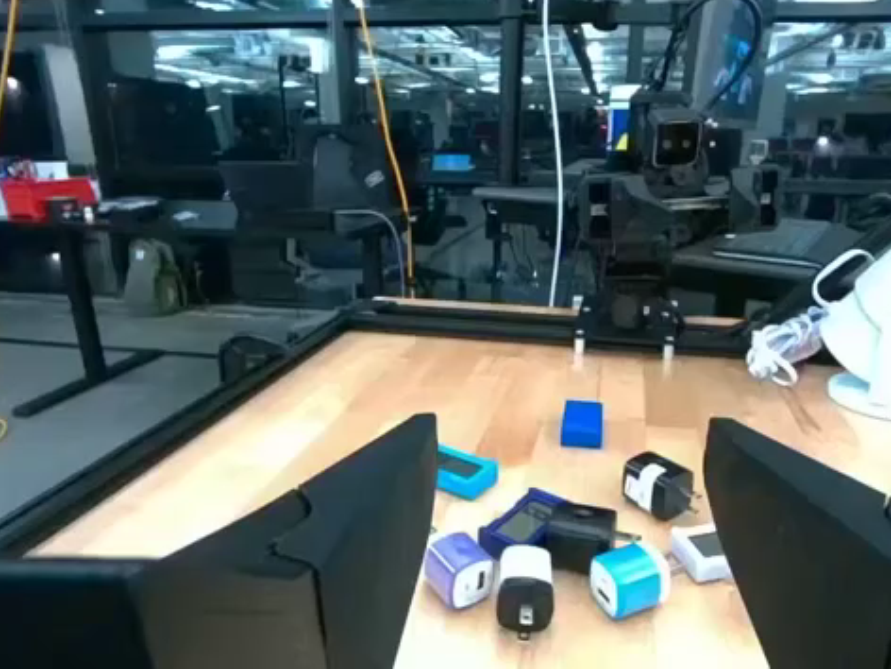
Q1. If the robot shifts sideways to the camera's left, does it go toward or away from the small blue charger block @ x=584, y=412?
[a] toward
[b] away from
A1. [b] away from

Q2. Should a centred tool travel away from or towards the left side of the frame to grab the teal charger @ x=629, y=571?
[a] towards
[b] away from
A2. [b] away from

Q3. If only the gripper can be moved, which way, right or left, should it go in the camera image to line up with the small blue charger block @ x=584, y=412?
[a] left
[b] right
A3. [b] right

Q4. Pulling the teal charger toward the side edge of the photo it's closest to: left or right?
[a] right
[b] left
A4. [a] right

